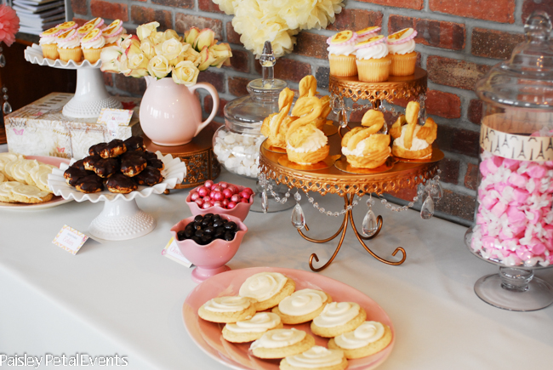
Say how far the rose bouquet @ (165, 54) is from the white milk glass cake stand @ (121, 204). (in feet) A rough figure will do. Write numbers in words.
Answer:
One foot.
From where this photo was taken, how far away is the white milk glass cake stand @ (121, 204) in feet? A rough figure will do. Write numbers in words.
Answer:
Five feet.
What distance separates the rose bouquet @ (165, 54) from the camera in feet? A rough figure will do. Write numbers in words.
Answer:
Six feet.
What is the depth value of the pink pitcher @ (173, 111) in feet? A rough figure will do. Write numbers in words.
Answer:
Six feet.
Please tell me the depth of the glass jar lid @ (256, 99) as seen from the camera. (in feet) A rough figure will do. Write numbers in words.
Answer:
Six feet.
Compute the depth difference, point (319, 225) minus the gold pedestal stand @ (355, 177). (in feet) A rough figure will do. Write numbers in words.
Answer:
One foot.
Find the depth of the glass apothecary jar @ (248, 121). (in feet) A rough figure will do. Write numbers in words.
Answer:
Five feet.
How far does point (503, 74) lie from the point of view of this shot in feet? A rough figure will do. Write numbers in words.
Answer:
Four feet.
